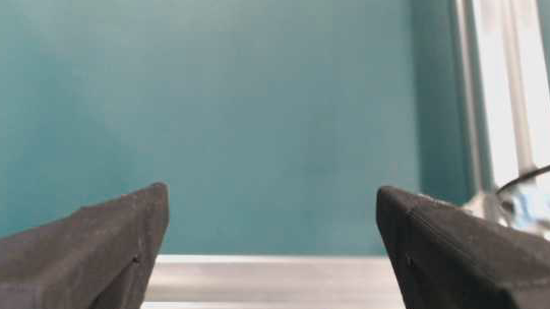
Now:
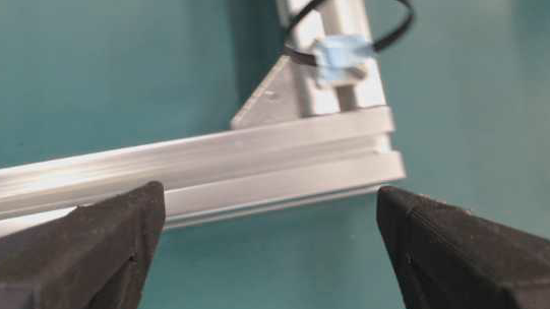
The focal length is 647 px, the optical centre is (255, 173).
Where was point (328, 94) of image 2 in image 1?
hidden
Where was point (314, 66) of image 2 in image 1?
[511, 212]
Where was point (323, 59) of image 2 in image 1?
[520, 207]
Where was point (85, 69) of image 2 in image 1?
[285, 175]
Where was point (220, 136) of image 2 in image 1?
hidden
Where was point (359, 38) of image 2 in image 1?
out of view
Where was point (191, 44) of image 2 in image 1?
[383, 167]
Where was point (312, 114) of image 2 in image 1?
hidden
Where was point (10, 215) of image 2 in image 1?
[211, 302]
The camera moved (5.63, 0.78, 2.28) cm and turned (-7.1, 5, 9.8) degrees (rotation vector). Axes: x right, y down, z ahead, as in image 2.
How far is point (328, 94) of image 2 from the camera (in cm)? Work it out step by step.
Same point in image 1: hidden, so can't triangulate
Depth by eye ≈ 24.9 cm
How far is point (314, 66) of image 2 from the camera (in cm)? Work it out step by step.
Same point in image 1: (511, 212)
Lens distortion: small
Without the rotation = (511, 212) rotated by (7.1, -5, -9.8) degrees = (445, 94)
Parallax in x = 445 − 314 = 131 px
Pixels from centre = 445 − 255 = 190 px
Depth = (focal length × move right − pixels from centre × move ahead) / parallax = (647 × 5.63 − 190 × 2.28) / 131 = (3642.61 − 433.2) / 131 = 3209.41 / 131 = 24.5 cm
